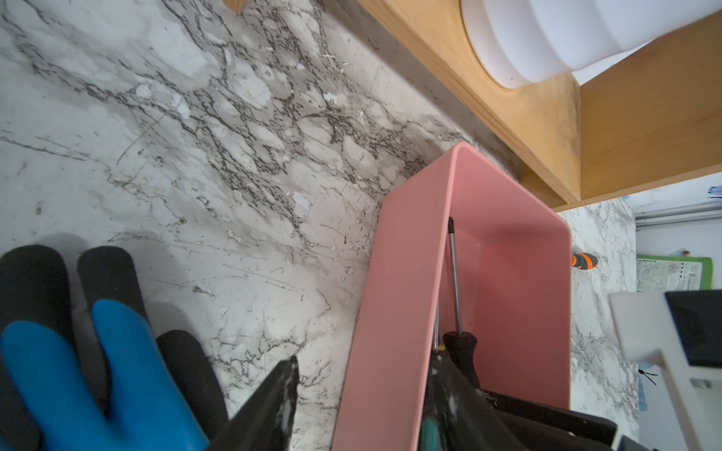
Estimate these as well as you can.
The z-distance from the camera to the surface at 411,298 is 15 centimetres.
The distance between the lens and the surface at 634,118 is 25 centimetres.
Out of the surface at 213,234 and the surface at 568,235, closest to the camera is the surface at 213,234.
From where the picture was taken, the surface at 111,22 is about 14 centimetres away.
